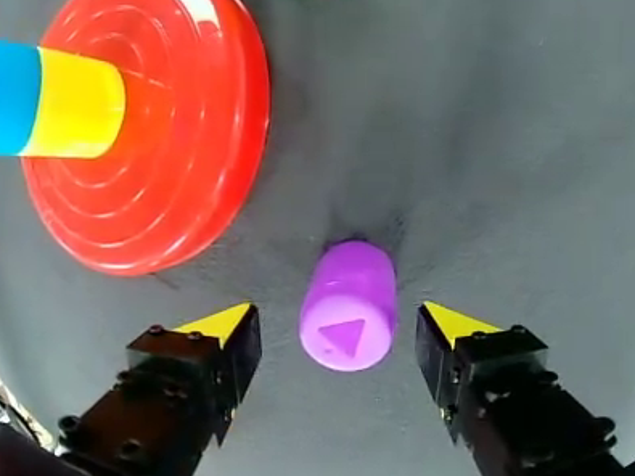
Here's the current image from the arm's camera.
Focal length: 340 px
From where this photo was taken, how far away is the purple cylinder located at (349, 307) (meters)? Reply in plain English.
From the viewpoint of this photo, the purple cylinder located at (349, 307) is 0.100 meters away.

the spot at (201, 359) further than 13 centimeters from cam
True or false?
False.

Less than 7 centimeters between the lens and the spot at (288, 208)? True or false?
False.

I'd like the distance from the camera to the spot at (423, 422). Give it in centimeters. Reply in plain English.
The distance between the lens and the spot at (423, 422) is 17.2 centimeters.

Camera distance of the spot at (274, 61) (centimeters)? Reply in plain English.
Along the camera's viewing axis, the spot at (274, 61) is 13.7 centimeters out.

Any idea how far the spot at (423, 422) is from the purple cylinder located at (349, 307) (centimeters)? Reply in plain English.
A straight line from the spot at (423, 422) to the purple cylinder located at (349, 307) would be 12.5 centimeters long.

